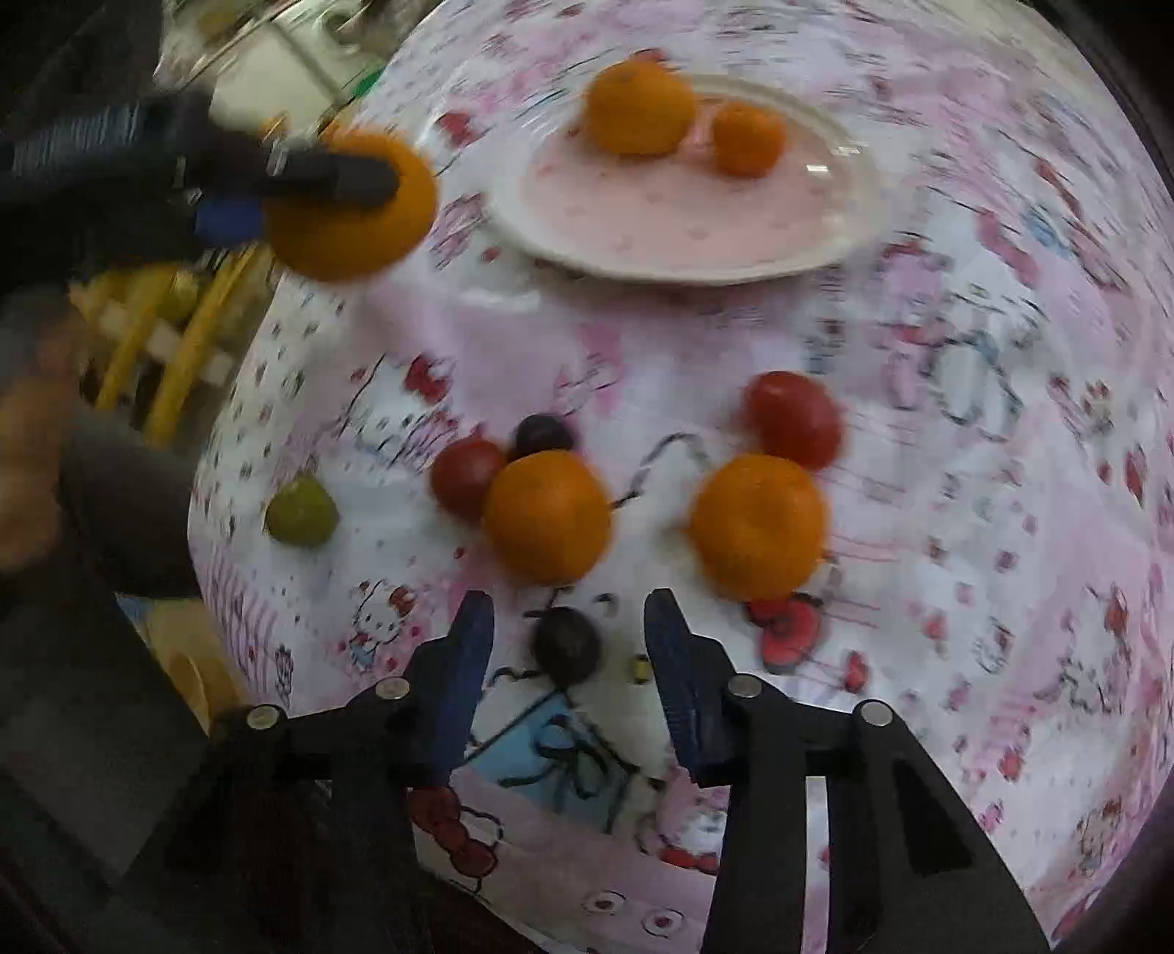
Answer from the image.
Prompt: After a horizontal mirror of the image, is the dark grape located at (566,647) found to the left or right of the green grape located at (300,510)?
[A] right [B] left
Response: [B]

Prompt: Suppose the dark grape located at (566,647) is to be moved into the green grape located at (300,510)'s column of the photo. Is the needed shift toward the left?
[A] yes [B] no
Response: [A]

